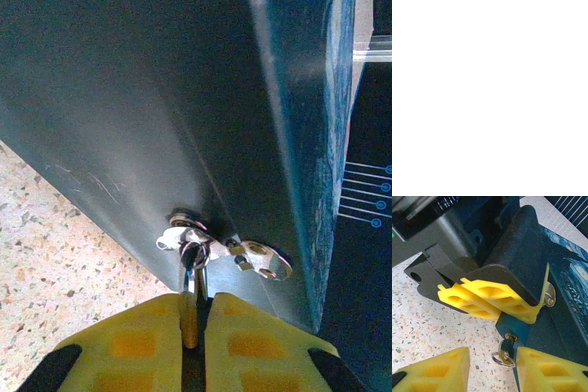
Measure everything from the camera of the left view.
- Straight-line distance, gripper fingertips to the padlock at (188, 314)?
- 2.0 centimetres
